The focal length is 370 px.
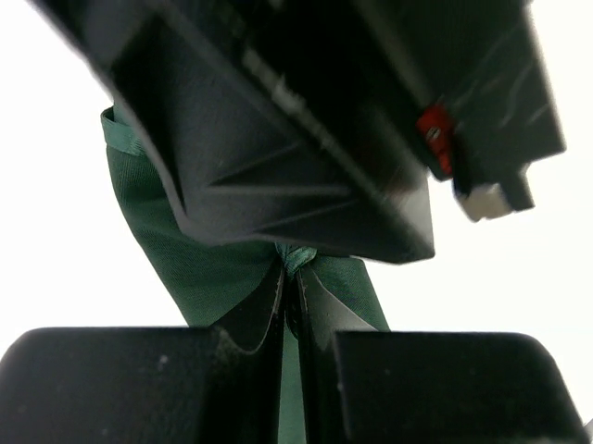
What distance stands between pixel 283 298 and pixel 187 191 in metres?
0.05

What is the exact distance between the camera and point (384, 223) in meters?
0.06

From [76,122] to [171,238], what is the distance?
0.207 ft

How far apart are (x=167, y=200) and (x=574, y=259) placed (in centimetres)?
17.5

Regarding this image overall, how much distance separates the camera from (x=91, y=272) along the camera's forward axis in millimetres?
163

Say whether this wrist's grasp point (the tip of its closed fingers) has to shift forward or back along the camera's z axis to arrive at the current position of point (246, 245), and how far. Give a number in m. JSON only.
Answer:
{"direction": "back", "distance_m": 0.020}

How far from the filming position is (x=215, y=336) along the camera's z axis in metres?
0.04

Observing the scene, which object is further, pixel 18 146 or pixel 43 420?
pixel 18 146

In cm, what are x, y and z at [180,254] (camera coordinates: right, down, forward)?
(-4.1, 1.1, 12.9)

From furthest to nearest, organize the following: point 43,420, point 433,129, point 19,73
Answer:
point 19,73, point 433,129, point 43,420

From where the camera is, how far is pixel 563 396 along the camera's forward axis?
3.1 centimetres

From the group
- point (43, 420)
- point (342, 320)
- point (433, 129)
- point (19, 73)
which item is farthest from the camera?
point (19, 73)

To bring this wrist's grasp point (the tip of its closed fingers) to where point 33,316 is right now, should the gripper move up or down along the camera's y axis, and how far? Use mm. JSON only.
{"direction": "down", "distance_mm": 26}

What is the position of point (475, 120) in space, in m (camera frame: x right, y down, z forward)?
(0.022, -0.013, 0.045)

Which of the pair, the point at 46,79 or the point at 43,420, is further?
the point at 46,79

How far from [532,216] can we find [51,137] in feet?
0.66

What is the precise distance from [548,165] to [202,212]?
0.460ft

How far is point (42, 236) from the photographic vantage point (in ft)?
0.51

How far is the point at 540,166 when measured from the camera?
14.7 centimetres

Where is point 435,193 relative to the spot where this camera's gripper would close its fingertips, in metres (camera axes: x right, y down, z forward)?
(0.061, -0.031, 0.002)

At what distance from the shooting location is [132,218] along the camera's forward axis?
0.12 metres

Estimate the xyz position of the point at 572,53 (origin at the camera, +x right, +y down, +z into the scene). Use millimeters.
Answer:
(101, -63, 132)

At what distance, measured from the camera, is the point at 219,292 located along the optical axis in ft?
0.46

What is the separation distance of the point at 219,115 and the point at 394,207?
3.3 centimetres

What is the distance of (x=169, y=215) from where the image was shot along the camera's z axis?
122mm

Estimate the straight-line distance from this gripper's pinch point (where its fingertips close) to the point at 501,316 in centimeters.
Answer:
10.2

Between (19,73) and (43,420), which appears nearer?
(43,420)
